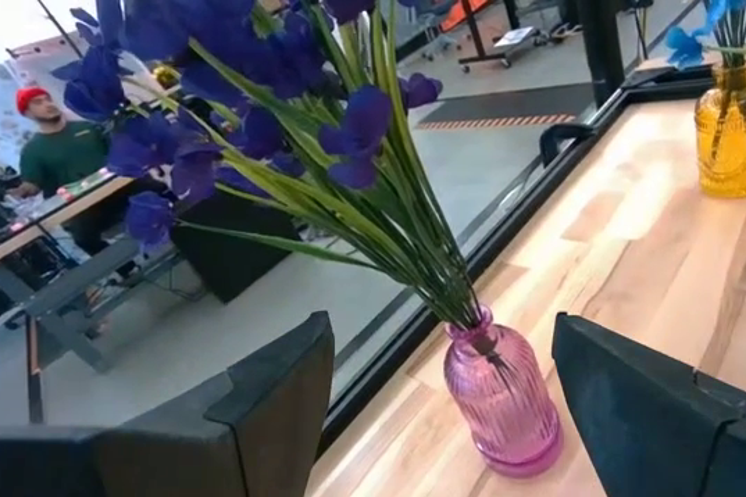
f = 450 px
Question: If you push the purple vase seen at (495, 381) sideways from its left side, as seen from the camera, does it move away from the gripper or toward the gripper?
Answer: away from the gripper

Question: After flipping this image so left swaps with right, is the purple vase seen at (495, 381) on the right or left?
Answer: left

Question: Suppose a haze effect is added that grows stronger toward the top of the picture; which of the yellow vase seen at (736, 106) or the purple vase seen at (495, 381) looks hazier?
Answer: the yellow vase

Question: In 'the purple vase seen at (495, 381) is ___ the camera than the yellow vase seen at (736, 106)', which phrase, farther from or closer to, would make the sentence wrong?
Answer: farther from

